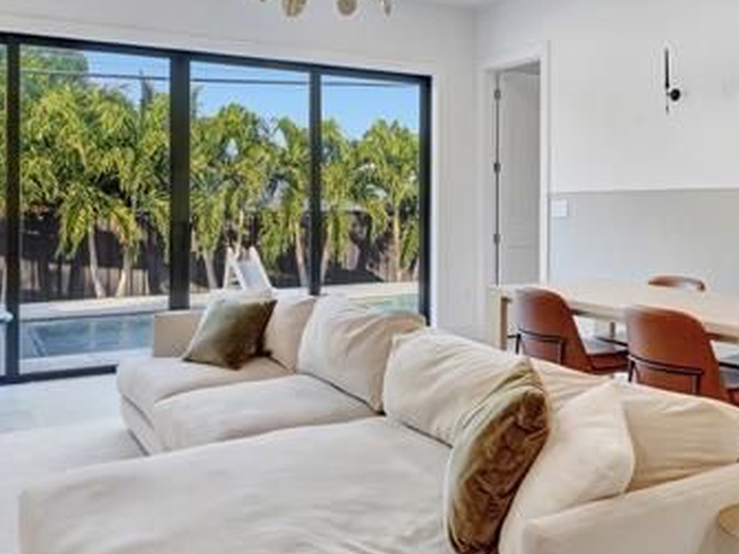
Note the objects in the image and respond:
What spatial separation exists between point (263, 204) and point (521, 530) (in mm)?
4669

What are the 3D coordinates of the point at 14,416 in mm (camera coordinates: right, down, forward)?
(-1953, 753, 4391)

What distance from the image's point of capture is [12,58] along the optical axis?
4900 millimetres

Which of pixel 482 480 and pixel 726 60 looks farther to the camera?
pixel 726 60

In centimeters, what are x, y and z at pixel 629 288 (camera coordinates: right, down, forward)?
(144, 5, 414)

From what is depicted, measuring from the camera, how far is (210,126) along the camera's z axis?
5.58m

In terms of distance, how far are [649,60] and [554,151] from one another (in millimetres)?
1054

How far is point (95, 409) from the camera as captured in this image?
4473 millimetres

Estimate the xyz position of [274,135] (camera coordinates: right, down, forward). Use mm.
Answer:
(-713, -1099, 5841)

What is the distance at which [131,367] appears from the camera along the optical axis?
12.1 feet

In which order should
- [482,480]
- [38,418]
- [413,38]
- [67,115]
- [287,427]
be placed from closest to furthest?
[482,480] < [287,427] < [38,418] < [67,115] < [413,38]

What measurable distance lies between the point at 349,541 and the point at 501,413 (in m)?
0.44

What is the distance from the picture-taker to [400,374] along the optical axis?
254 centimetres

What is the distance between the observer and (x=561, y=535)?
1393 mm

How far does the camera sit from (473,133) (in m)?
6.54

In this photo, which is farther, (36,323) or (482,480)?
(36,323)

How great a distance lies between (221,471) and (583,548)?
3.51 feet

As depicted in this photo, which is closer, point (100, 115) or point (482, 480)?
point (482, 480)

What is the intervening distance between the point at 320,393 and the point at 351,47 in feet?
12.1

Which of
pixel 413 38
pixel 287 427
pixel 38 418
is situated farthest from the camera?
pixel 413 38

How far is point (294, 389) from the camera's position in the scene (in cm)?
305

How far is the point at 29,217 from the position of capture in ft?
16.6

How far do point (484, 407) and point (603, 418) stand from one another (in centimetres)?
28
